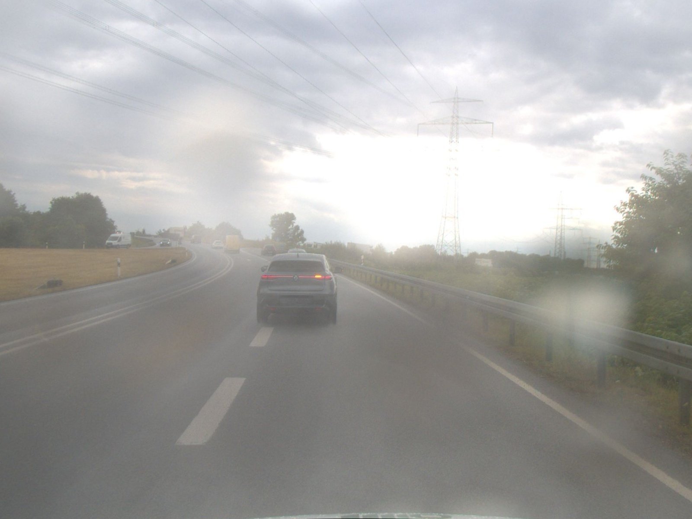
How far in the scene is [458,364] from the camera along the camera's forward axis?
10031mm

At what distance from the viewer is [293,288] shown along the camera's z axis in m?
14.1

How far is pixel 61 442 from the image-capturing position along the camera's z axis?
5.77m

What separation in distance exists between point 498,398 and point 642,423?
1.53 metres

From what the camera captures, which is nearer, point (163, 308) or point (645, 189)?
point (645, 189)

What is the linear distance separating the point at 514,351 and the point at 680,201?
6781 mm

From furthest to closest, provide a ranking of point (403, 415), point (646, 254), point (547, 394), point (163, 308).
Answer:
point (163, 308)
point (646, 254)
point (547, 394)
point (403, 415)

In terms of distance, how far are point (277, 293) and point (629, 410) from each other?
8166 mm

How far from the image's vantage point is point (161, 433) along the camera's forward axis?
6330mm

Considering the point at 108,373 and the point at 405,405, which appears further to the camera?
the point at 108,373

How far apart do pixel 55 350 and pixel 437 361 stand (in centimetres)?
609

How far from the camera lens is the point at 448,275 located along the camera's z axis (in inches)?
1589

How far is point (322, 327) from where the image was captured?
14.1 m

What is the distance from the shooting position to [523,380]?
871cm

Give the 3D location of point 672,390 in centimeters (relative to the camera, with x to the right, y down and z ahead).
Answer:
(398, 152, 845)

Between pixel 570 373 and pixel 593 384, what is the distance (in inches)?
30.0

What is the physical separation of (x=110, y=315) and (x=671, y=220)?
13.2m

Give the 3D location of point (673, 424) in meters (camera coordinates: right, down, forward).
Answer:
(3.09, 1.48, 6.53)

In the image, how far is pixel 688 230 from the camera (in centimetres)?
1474

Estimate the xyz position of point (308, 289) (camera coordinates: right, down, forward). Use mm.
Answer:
(-753, 567, 14086)

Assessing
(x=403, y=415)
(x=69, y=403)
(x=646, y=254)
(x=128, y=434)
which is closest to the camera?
(x=128, y=434)

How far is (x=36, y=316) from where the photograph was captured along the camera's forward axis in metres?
16.9
